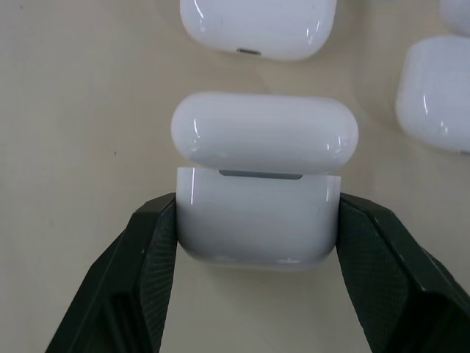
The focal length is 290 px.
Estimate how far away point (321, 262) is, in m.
0.088
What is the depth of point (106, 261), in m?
0.064
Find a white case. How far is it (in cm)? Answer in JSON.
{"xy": [280, 29], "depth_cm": 9.6}
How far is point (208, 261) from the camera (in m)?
0.088
